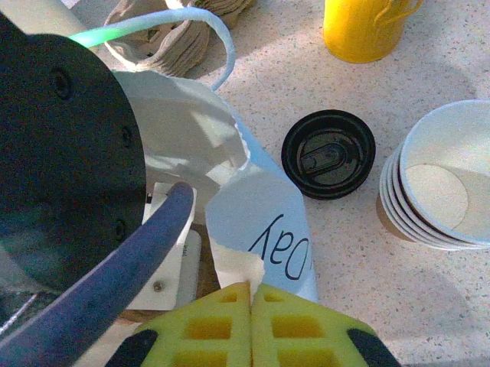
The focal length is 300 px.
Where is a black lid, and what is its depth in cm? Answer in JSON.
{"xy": [329, 148], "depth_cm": 31.1}
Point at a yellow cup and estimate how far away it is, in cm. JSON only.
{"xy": [363, 30], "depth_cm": 30.5}
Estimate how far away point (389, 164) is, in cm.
21.9
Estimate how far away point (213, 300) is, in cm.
7.7
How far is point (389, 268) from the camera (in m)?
0.296
